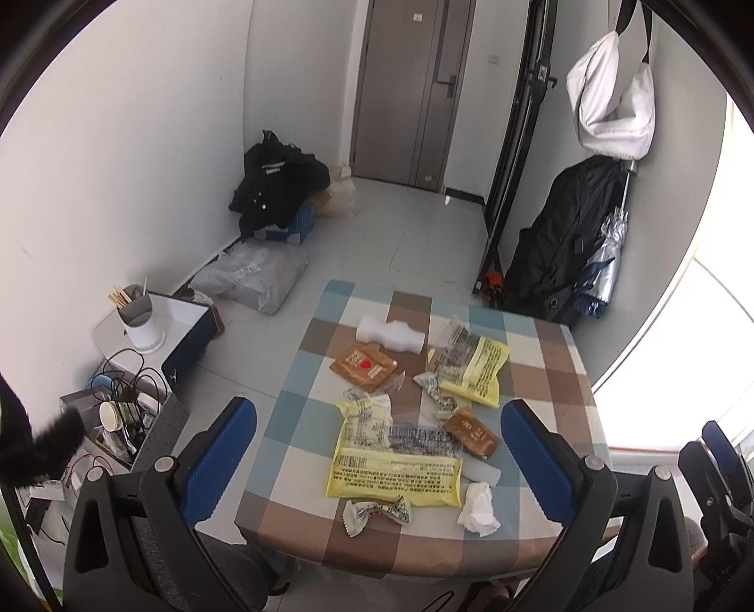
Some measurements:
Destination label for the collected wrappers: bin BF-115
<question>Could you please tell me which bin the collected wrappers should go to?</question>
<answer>The collected wrappers should go to bin BF-115.</answer>
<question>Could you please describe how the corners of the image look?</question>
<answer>Dark, with a curved black border</answer>
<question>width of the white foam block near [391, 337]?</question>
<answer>40 mm.</answer>
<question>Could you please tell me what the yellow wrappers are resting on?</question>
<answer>A table with a checked surface</answer>
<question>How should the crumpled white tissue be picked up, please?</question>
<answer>Pinch it gently so that it does not tear.</answer>
